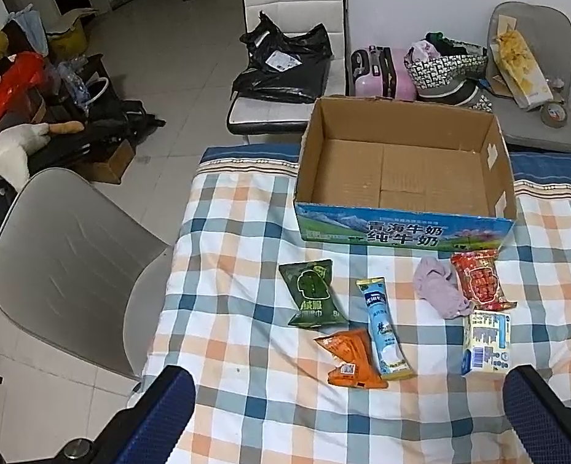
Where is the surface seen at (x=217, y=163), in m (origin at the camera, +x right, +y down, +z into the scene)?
(-0.147, -0.146, 0.796)

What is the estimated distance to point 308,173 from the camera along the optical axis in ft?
2.17

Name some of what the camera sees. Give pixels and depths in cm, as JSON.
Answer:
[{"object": "orange packet", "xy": [351, 359], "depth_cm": 50.3}, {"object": "lilac cloth", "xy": [441, 293], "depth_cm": 52.8}, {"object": "pink suitcase", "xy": [382, 74], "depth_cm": 130.9}, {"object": "pale yellow packet", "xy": [488, 344], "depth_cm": 46.0}, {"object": "blue-white packet", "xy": [384, 336], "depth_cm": 51.0}, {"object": "grey chair", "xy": [540, 131], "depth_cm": 115.7}]

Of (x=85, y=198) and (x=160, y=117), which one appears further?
(x=160, y=117)

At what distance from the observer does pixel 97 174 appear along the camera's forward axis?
6.365 feet

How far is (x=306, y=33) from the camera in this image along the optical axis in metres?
1.41

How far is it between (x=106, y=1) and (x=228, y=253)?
4.79m

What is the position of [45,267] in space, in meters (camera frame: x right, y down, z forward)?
(-0.563, 0.069, 0.744)

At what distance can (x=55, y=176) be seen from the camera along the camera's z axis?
78.1cm

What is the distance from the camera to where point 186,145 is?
6.596ft

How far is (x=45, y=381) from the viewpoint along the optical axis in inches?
52.98

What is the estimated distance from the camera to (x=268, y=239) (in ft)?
2.17

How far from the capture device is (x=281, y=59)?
4.564 ft

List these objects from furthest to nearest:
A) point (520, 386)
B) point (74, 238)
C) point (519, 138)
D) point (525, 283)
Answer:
point (519, 138) > point (74, 238) > point (525, 283) > point (520, 386)

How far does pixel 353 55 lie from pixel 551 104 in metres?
0.83

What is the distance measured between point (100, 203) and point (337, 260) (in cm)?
64.5

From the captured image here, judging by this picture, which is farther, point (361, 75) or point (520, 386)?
point (361, 75)

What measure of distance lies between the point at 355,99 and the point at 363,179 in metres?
0.16
